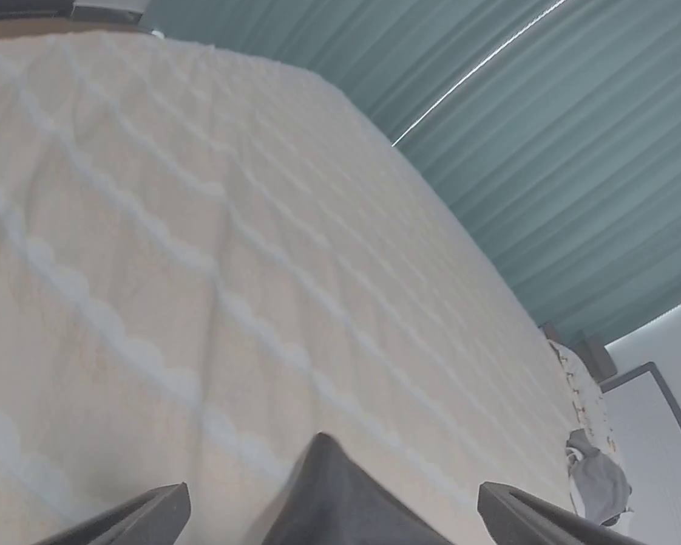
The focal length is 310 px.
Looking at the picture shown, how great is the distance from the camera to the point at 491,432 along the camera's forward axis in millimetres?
375

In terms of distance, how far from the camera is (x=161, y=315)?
166 mm

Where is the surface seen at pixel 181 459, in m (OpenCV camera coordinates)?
(-0.078, 0.088, 0.125)

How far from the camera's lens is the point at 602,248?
55.04 inches

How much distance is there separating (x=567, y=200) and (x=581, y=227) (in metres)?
0.165

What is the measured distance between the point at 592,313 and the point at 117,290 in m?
2.152

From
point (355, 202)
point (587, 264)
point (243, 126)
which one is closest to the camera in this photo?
point (243, 126)

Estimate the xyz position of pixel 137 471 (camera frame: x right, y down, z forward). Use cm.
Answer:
(-9.3, 8.6, 10.8)

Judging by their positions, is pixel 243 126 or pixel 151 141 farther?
pixel 243 126

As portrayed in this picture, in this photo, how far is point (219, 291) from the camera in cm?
20.7

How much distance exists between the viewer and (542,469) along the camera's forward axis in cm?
44.5

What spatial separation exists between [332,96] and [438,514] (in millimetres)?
1102

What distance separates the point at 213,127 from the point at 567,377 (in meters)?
1.567

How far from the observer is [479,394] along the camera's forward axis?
1.352ft

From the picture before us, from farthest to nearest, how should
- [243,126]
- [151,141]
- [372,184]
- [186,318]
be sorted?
[372,184], [243,126], [151,141], [186,318]

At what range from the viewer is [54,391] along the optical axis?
10.3 cm

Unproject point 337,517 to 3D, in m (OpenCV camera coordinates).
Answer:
(-0.001, 0.133, 0.140)

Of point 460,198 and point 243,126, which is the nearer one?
point 243,126

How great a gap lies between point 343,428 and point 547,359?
118.6 cm

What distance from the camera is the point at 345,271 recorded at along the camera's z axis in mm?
342

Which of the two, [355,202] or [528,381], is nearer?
[355,202]

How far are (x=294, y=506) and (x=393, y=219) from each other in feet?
1.653

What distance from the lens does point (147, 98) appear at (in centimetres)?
28.4
